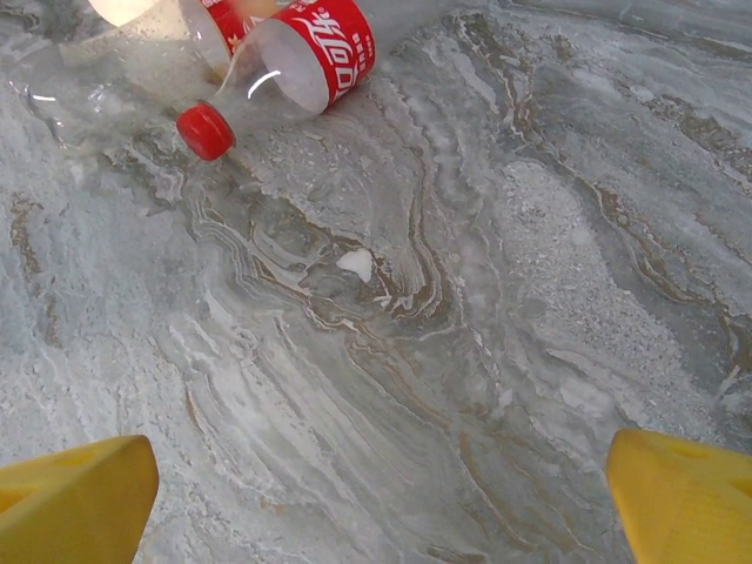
Prompt: From the camera's view, which way would the bottle at column 307, row 55 have to be slid to move it away from the gripper, left or right?
[A] right
[B] left
Response: [B] left

Prompt: If I crop the image to keep only what lies left of the gripper, will the red cap at column 205, row 129 still be in the crop?
[A] no
[B] yes
Response: [B] yes

